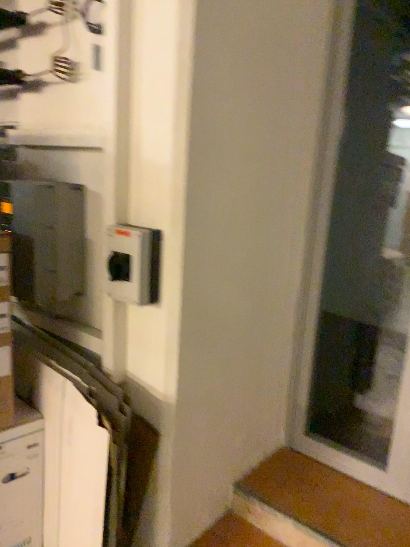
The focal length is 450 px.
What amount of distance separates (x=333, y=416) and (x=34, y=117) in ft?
6.85

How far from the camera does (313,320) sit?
206 cm

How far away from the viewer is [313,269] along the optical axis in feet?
6.52

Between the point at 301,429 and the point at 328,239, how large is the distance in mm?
1256

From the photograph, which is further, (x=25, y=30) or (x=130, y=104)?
(x=25, y=30)

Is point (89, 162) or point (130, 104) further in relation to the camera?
point (89, 162)

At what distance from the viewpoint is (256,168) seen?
158 cm

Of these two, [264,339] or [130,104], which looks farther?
[264,339]

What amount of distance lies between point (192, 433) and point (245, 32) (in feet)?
4.37

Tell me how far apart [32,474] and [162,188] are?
1.05m

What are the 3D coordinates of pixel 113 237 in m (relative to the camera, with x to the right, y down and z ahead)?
(-0.32, -0.11, 1.61)

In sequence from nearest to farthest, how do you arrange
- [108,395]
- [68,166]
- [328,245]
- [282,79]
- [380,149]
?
1. [108,395]
2. [282,79]
3. [68,166]
4. [328,245]
5. [380,149]

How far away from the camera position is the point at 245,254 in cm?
163

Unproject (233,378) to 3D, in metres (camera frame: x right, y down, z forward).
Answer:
(0.11, 0.42, 1.73)

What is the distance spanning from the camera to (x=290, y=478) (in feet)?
6.63

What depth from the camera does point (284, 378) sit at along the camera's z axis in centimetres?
206

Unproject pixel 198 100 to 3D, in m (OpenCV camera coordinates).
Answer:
(-0.02, -0.49, 1.33)

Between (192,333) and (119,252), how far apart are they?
0.38 m

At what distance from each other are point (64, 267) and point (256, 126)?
2.71 feet

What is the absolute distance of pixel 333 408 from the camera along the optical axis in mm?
2457

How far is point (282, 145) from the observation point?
167cm

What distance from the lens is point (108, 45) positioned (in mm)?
1523

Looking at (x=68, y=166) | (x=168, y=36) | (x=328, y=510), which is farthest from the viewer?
(x=328, y=510)
